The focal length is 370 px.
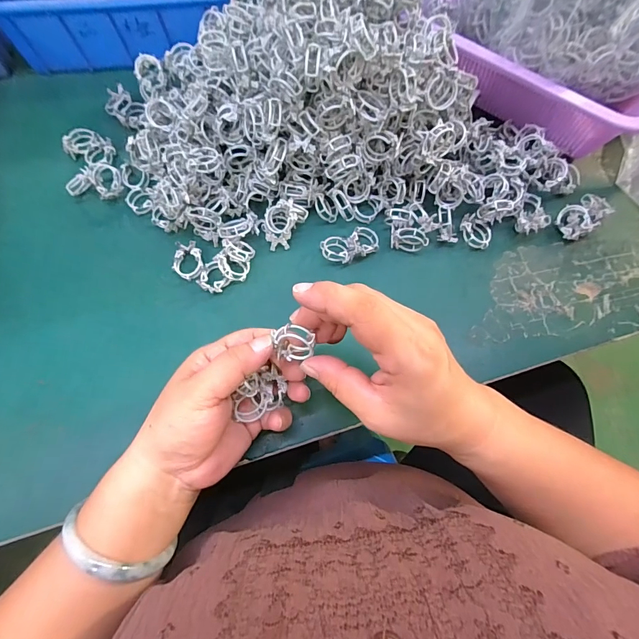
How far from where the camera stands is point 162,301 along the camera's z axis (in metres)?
0.33

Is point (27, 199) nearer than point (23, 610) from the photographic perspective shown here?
No

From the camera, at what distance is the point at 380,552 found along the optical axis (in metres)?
0.19

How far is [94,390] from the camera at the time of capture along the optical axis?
309 mm

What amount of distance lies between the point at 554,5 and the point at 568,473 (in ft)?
1.24

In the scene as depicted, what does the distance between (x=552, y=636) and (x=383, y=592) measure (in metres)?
0.07

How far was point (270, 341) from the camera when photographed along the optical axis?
0.23 metres

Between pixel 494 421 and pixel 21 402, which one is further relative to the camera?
pixel 21 402

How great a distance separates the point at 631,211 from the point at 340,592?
0.41 m

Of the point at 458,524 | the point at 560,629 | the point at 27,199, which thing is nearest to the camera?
the point at 560,629

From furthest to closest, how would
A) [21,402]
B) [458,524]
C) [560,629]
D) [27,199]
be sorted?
[27,199] → [21,402] → [458,524] → [560,629]

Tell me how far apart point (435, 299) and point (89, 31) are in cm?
43.2

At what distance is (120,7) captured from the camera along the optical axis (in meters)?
0.36

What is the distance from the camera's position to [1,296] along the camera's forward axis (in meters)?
0.33

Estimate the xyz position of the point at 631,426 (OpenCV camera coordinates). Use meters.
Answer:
(0.848, 0.290, 1.013)

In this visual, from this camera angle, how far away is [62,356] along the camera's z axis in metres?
0.32

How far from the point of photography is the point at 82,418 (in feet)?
0.99

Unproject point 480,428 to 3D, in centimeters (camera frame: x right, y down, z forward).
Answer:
(9.3, 6.3, 21.5)

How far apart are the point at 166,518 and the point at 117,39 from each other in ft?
1.49

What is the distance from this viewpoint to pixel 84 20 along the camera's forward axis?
365 millimetres

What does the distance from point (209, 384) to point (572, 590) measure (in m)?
0.20

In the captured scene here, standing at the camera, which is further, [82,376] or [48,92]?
[48,92]

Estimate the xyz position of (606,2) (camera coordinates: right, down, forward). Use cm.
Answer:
(23.4, -25.8, 30.4)
